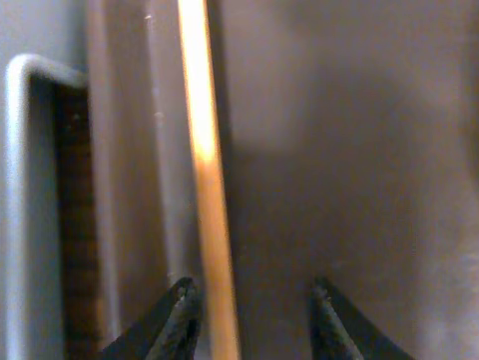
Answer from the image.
| the wooden chopstick in-plane TCP correction | 1.1 centimetres to the left, 3.0 centimetres up. |
| forward end effector travel left to the wooden chopstick | 1.6 centimetres. |
